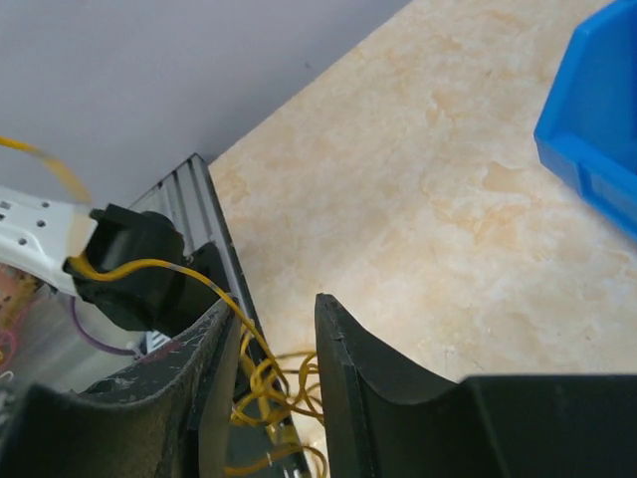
camera to the point at 355,149 distance pls
(in millimeters) Roughly is fine. Return JSON.
=> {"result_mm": 469}
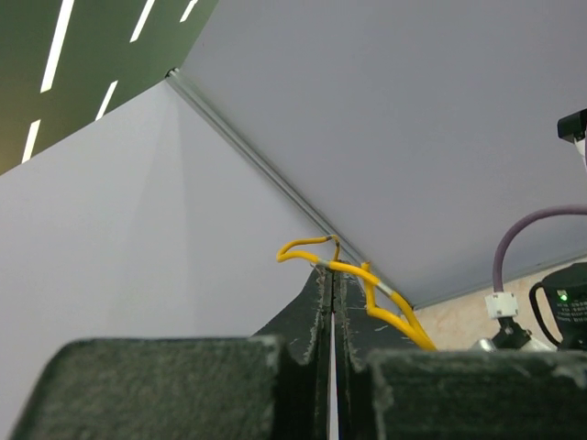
camera to the point at 556,158 distance pls
(in millimeters) Roughly is fine. Return JSON.
=> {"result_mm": 761}
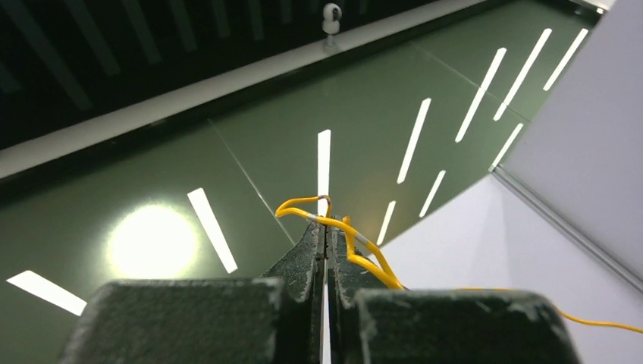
camera to the point at 286,57 distance pls
(in millimeters) Roughly is fine. Return JSON.
=> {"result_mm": 1522}
